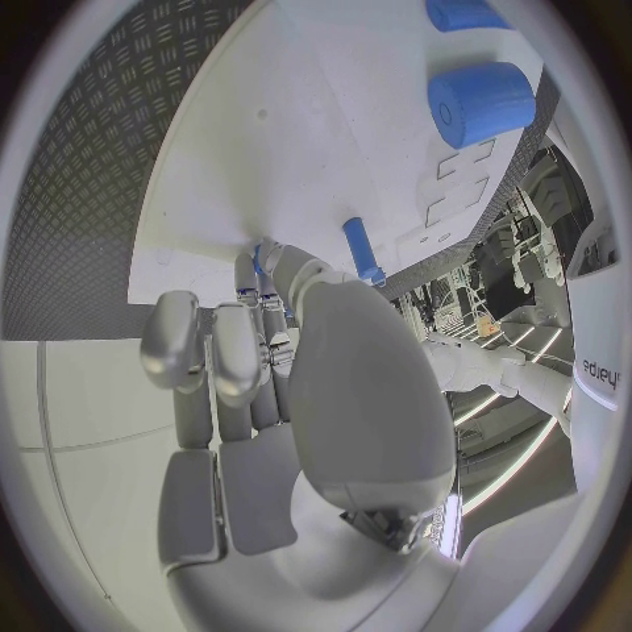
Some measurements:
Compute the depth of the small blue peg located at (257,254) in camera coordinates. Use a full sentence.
The camera sees the small blue peg located at (257,254) at a depth of 12.2 cm.
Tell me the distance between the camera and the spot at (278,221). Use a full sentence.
The distance between the lens and the spot at (278,221) is 11.1 cm.
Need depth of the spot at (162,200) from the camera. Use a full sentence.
The distance from the camera to the spot at (162,200) is 6.5 cm.
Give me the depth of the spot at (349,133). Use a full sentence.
The distance between the lens and the spot at (349,133) is 7.0 cm.
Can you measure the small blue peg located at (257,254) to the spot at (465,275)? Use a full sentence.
The real-world distance between the small blue peg located at (257,254) and the spot at (465,275) is approximately 318.4 cm.
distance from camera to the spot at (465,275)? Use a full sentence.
Relative to the camera, the spot at (465,275) sits at a depth of 211.3 cm.
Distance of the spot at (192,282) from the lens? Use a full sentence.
From where the picture was taken, the spot at (192,282) is about 15.2 cm away.
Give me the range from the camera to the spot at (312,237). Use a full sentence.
The z-distance from the camera to the spot at (312,237) is 13.9 cm.
